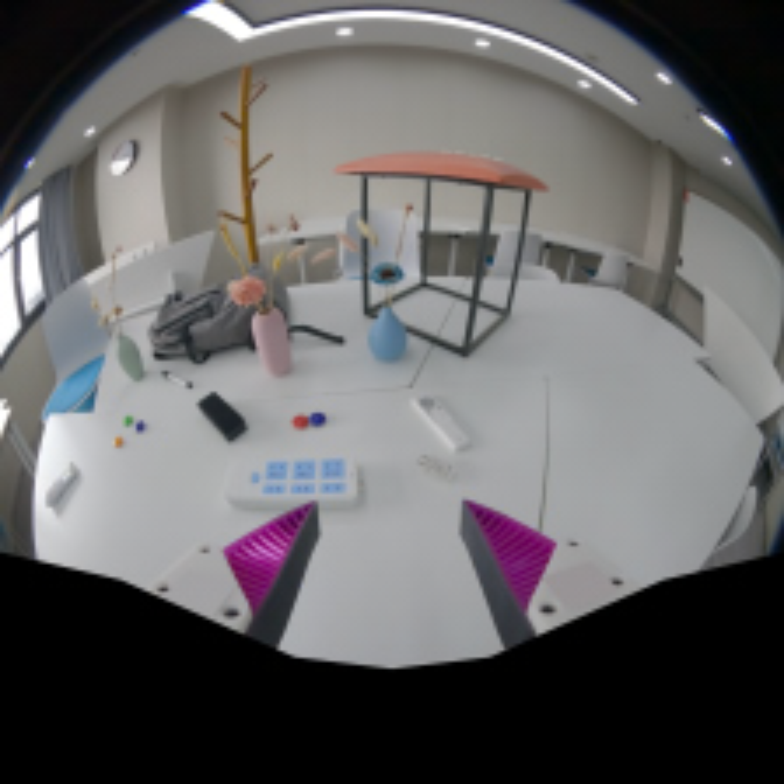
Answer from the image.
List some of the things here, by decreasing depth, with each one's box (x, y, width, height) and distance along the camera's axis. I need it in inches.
1. gray backpack: [147, 280, 140, 84]; 26.9 in
2. blue vase: [368, 308, 38, 52]; 26.8 in
3. pink vase: [252, 308, 38, 70]; 24.2 in
4. white remote control: [410, 396, 59, 56]; 23.3 in
5. black smartphone: [196, 392, 52, 49]; 21.1 in
6. white remote control: [224, 455, 136, 53]; 16.9 in

